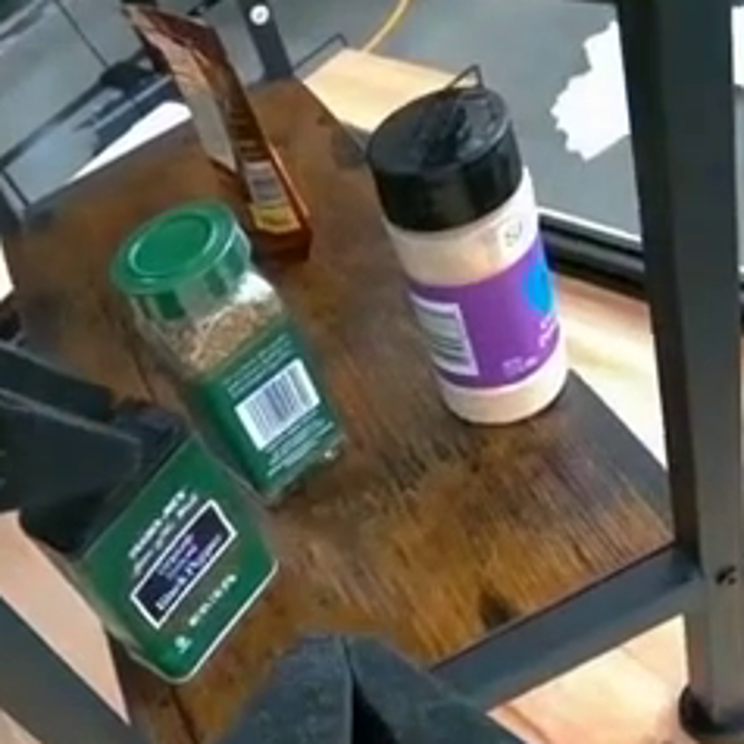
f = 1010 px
**Question:** Can the hand, opened 2.2 inches, get around the green-lidded jar at (217,323)? Answer yes or no.
**Answer:** yes

**Question:** Estimate depth: the purple-white label.
**Answer:** 13.4 inches

**Question:** Could you estimate how far the green-lidded jar at (217,323) is from the camera?
**Answer:** 13.2 inches

**Question:** What is the distance between the purple-white label at (489,320) and the green-lidded jar at (217,323), measured point to point?
**Answer:** 3.6 inches

